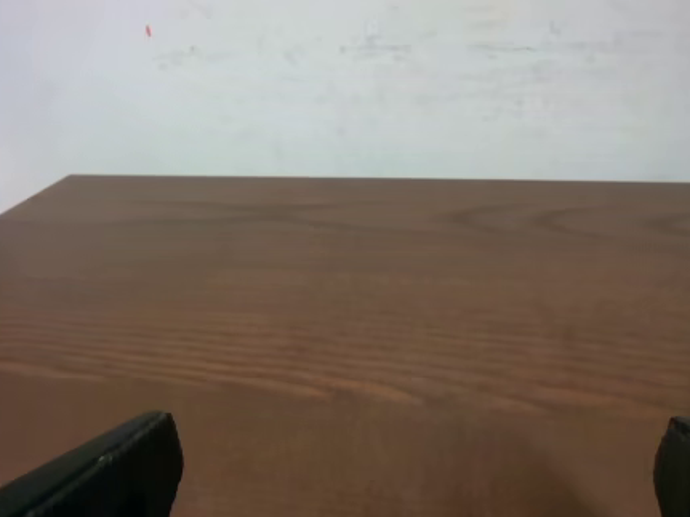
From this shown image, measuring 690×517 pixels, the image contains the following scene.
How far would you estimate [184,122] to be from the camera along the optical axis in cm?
71.3

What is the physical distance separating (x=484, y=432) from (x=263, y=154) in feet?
1.66

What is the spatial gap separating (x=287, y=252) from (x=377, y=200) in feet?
0.44

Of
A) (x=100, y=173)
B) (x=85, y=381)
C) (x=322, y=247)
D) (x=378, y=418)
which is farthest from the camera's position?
(x=100, y=173)

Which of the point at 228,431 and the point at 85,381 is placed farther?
the point at 85,381

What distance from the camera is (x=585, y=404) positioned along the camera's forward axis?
30.3cm

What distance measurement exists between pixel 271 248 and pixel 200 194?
0.18 m

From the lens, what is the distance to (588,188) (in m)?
0.56

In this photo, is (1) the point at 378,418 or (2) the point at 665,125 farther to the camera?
(2) the point at 665,125

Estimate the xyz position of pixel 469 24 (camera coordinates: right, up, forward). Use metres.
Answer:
(0.137, 0.256, 0.553)

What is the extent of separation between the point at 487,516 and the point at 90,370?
29.2cm

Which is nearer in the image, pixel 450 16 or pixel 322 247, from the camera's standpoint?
pixel 322 247

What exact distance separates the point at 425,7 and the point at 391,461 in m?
0.47

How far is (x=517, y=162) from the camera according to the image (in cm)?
61.4

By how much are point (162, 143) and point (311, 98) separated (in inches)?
8.91

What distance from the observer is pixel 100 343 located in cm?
42.3

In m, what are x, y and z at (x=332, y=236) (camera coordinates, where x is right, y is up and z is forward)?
(-0.011, 0.022, 0.527)

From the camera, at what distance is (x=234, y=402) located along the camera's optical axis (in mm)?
348

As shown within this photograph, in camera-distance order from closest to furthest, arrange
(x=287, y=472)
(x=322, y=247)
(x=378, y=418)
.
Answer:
(x=287, y=472), (x=378, y=418), (x=322, y=247)

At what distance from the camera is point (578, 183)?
0.57 metres

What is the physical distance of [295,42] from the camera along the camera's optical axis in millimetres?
619

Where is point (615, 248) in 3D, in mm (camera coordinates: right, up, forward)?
(246, 9, 445)

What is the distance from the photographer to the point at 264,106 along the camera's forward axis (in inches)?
26.34
